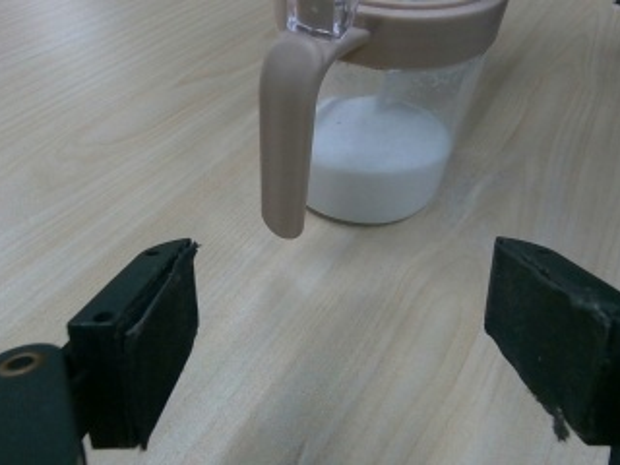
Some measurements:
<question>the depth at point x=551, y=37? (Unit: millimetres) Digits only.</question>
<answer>325</answer>
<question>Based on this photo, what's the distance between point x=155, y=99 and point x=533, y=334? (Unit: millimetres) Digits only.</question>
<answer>238</answer>
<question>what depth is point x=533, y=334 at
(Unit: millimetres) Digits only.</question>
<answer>81</answer>
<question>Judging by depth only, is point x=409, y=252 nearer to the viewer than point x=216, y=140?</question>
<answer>Yep</answer>
